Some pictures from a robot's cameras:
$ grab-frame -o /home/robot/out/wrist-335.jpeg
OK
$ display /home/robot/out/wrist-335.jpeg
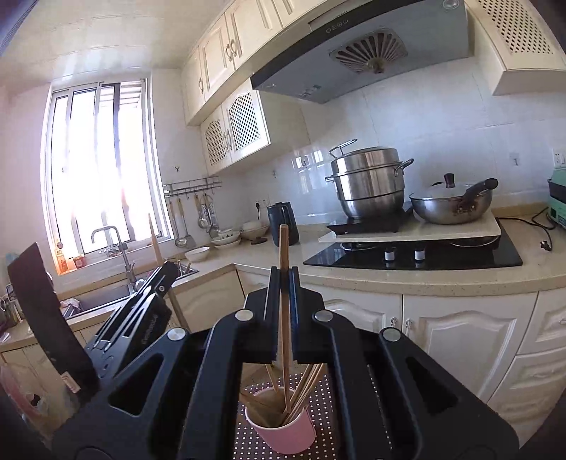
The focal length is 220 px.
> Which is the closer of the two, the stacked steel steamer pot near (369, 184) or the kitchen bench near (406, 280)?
the kitchen bench
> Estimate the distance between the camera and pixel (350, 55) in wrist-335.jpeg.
65.9 cm
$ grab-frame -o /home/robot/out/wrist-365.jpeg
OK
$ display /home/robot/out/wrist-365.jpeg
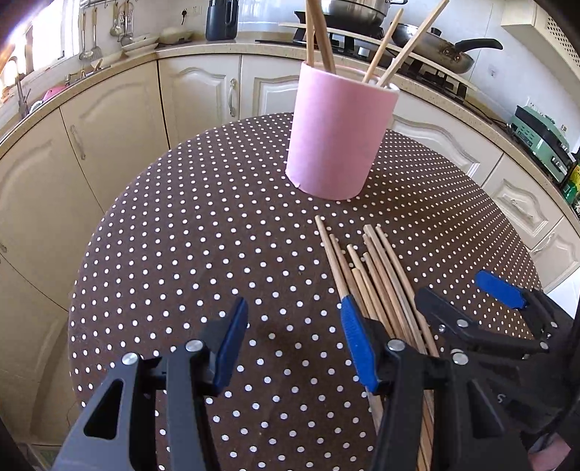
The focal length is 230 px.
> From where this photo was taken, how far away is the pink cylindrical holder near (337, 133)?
15.1 cm
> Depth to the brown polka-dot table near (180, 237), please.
16.0 cm
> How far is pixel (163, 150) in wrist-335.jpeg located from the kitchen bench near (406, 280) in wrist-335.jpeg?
163.4 cm
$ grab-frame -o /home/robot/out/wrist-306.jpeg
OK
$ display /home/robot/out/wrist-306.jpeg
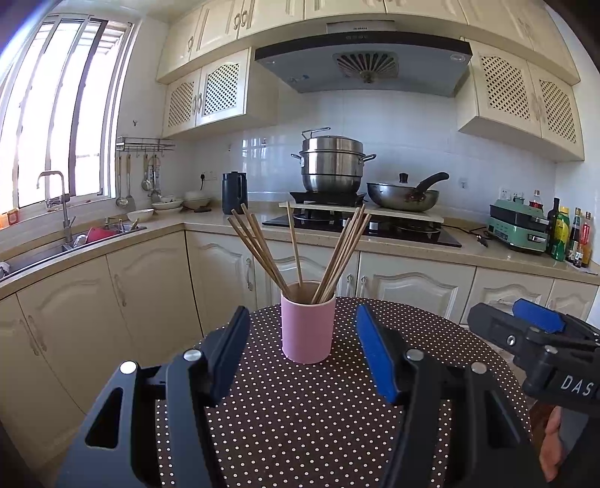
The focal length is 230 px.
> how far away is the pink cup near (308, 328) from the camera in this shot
30.9 cm
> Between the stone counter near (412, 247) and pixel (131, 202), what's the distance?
154.3 cm
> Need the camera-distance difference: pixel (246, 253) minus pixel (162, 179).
-45.9 cm
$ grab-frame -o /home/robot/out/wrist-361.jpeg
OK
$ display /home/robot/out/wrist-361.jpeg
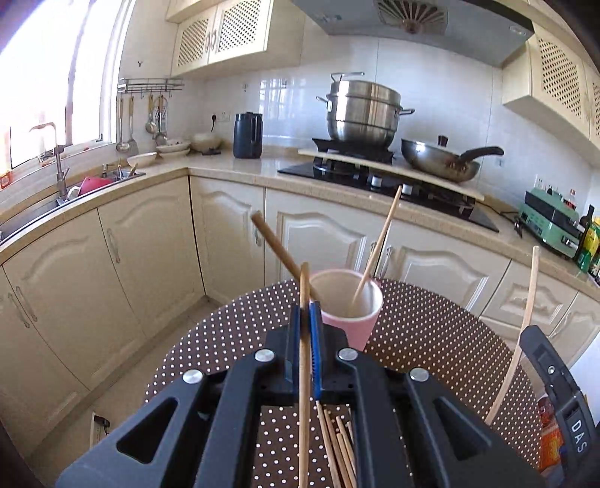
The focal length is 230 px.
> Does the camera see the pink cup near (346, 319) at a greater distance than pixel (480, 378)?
nope
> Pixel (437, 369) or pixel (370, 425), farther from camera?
pixel (437, 369)
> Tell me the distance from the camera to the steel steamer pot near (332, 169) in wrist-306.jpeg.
88.8 cm
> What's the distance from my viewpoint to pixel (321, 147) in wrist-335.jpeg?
123.3 cm
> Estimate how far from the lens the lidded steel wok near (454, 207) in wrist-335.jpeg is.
47.2 cm
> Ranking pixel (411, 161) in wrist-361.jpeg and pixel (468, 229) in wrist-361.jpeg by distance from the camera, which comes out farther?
pixel (411, 161) in wrist-361.jpeg
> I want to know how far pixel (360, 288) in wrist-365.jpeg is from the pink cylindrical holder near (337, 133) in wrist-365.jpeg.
11.2 cm
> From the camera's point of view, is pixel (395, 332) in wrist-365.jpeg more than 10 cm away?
yep
